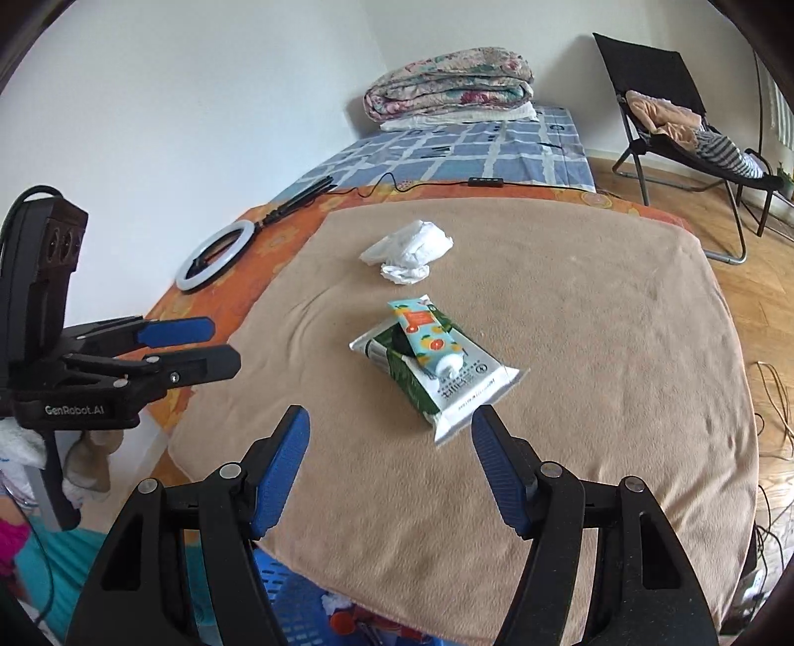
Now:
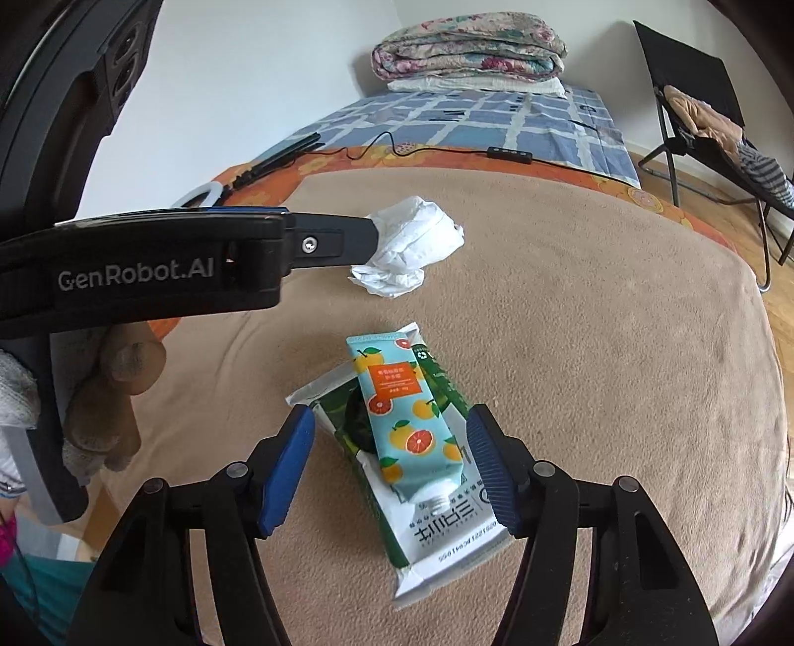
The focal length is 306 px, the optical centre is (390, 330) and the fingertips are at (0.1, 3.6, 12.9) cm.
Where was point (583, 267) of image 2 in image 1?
[538, 253]
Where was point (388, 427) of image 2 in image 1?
[418, 338]
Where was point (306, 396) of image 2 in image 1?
[363, 340]
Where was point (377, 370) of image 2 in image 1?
[408, 314]
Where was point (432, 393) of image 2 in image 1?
[441, 323]
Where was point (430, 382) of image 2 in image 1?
[439, 319]
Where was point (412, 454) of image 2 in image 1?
[434, 350]
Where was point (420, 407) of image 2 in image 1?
[435, 328]
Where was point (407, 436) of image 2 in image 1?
[430, 342]
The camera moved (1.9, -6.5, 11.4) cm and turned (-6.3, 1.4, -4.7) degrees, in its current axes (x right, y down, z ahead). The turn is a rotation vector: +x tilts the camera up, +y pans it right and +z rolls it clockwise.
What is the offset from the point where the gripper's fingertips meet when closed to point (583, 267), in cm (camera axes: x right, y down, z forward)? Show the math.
In image 1: (538, 253)
Lens distortion: too large to triangulate
Estimated depth ≈ 21.9 cm
Right of the camera ≈ 16.5 cm
Down from the camera ≈ -5.4 cm
From the fingertips = (right, down, depth) − fingertips = (16.5, -5.4, 21.9) − (0.1, 3.6, 12.9) = (16.4, -9.0, 9.0) cm
Is that point where the fingertips would close? no
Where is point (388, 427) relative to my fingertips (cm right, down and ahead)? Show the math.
In image 1: (418, 338)
Lens distortion: small
With the camera's turn undone = (418, 338) rotated by (6.3, -1.4, 4.7) degrees = (411, 306)
Shift in y = 306 − 427 = -121 px
Pixels from centre = 306 − 330 = -24 px
Depth = (focal length × move down − pixels from centre × move ahead) / shift = (306 × (-6.5) − (-24) × 11.4) / (-121) = (-1989 − (-273.6)) / (-121) = -1715.4 / (-121) = 14.2 cm
Right of the camera ≈ -0.1 cm
Down from the camera ≈ 4.7 cm
From the fingertips = (right, down, depth) − fingertips = (-0.1, 4.7, 14.2) − (0.1, 3.6, 12.9) = (-0.2, 1.1, 1.3) cm
Is that point where the fingertips would close? maybe
